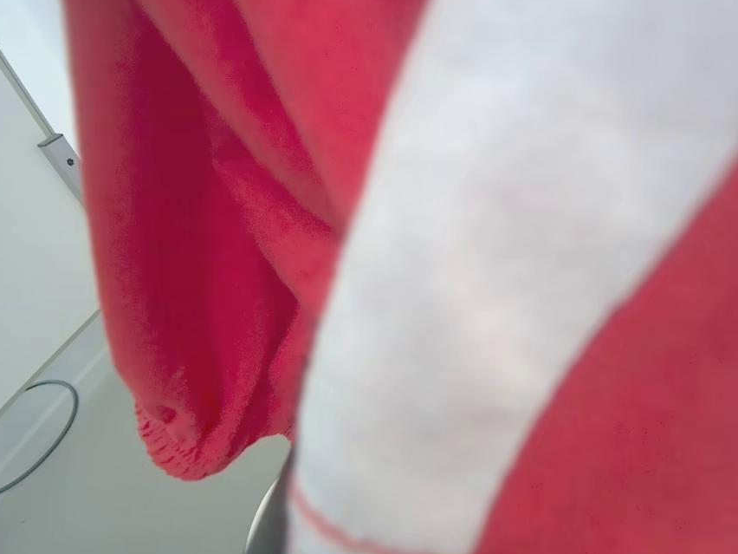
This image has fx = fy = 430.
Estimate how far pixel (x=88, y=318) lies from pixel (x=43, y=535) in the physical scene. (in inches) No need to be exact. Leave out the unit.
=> 16
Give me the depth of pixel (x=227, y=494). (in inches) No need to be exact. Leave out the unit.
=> 23
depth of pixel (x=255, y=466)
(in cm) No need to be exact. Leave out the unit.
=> 61
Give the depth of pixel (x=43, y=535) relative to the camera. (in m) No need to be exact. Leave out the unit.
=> 0.61
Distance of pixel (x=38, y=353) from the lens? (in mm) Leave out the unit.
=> 776
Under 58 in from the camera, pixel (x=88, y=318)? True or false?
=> True.
